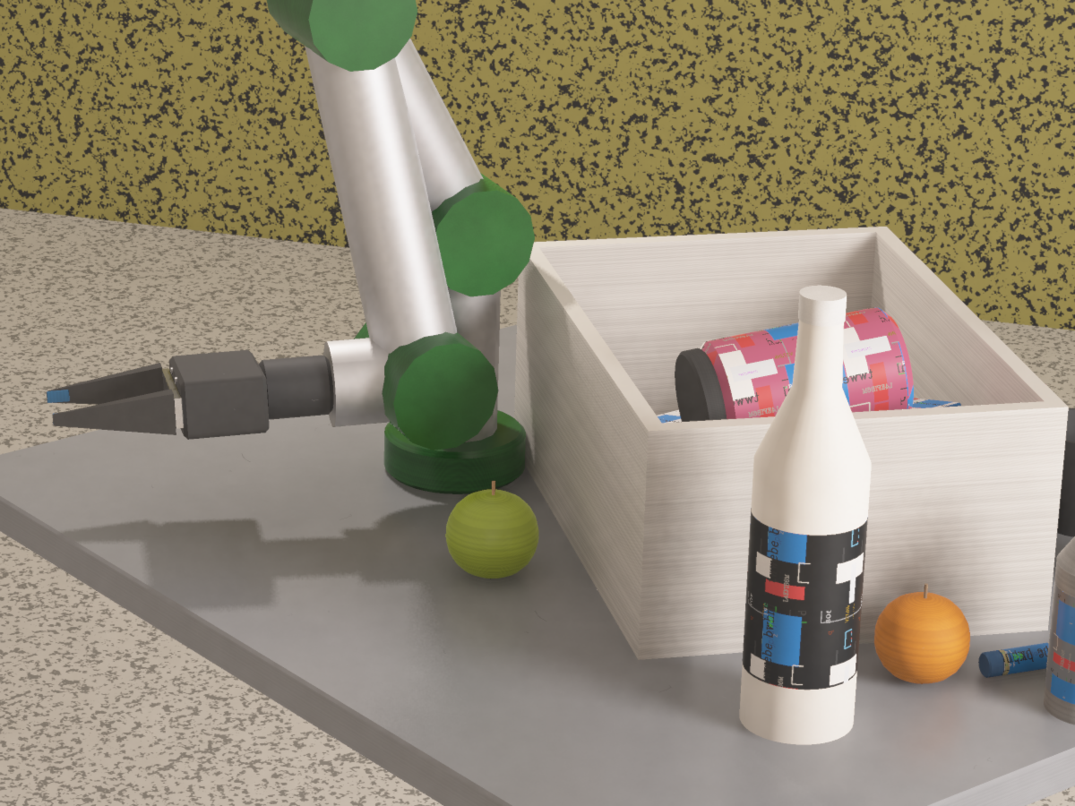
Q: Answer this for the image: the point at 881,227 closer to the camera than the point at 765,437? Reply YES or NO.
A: NO
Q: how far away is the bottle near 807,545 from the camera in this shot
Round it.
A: 7 ft
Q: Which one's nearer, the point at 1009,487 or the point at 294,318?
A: the point at 1009,487
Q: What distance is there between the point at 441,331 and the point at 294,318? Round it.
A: 8 ft
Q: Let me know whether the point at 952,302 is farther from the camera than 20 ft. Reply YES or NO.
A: NO
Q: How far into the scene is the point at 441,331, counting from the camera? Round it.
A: 8 ft
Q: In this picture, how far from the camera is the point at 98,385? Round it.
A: 8 ft
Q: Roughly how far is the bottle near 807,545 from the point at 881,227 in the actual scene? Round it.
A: 2 ft
